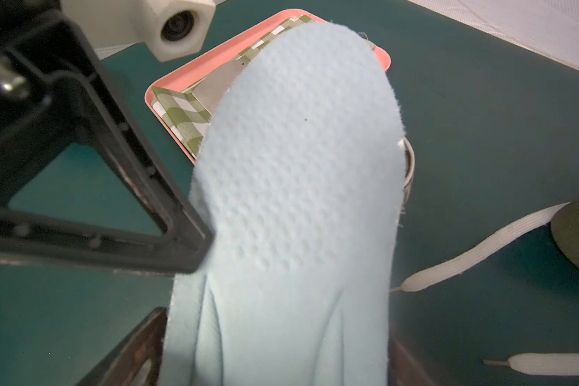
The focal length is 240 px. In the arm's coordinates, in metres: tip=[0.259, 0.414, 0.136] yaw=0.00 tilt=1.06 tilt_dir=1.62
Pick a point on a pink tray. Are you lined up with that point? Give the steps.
Pink tray: pixel (197, 69)
Spot straight below the gripper: (259, 322)
Error right in the image ≈ -0.114 m
Error up in the image ≈ 0.355 m
Image right, in the arm's axes = (cos(yaw), sin(yaw)) = (cos(0.00), sin(0.00)) = (1.000, 0.000)
Image up, in the arm's axes = (-sin(yaw), cos(yaw)) = (0.000, 1.000)
Move = error right * image right + error up * image up = -0.114 * (1.000, 0.000) + 0.355 * (0.000, 1.000) = (-0.114, 0.355) m
Target = tip + move = (0.259, 0.414) + (-0.114, 0.355) = (0.145, 0.769) m
Length of the move = sqrt((-0.114)^2 + 0.355^2) = 0.373 m
Lined up (within 0.02 m)? 0.373 >= 0.02, so no
